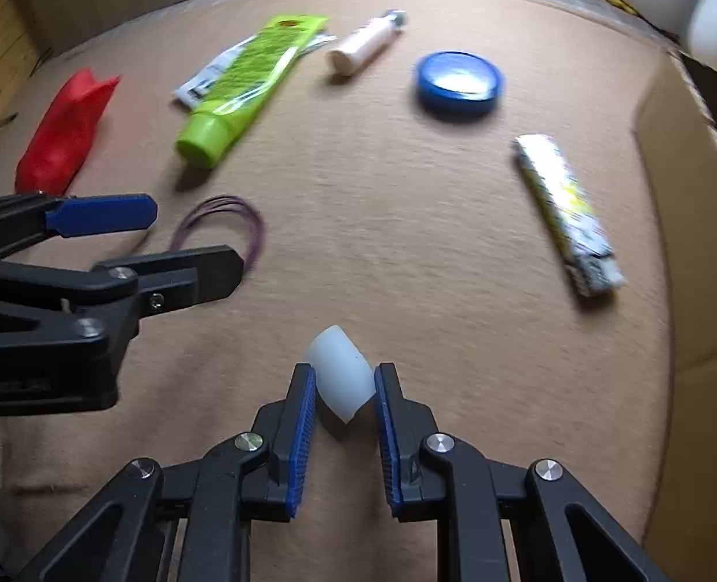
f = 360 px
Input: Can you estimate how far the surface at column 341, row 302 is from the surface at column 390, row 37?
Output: 0.178 m
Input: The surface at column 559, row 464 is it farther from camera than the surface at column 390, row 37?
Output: no
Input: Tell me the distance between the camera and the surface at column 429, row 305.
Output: 0.138 m
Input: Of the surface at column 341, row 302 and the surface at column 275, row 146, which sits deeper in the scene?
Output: the surface at column 275, row 146
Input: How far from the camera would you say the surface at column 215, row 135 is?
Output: 0.162 m
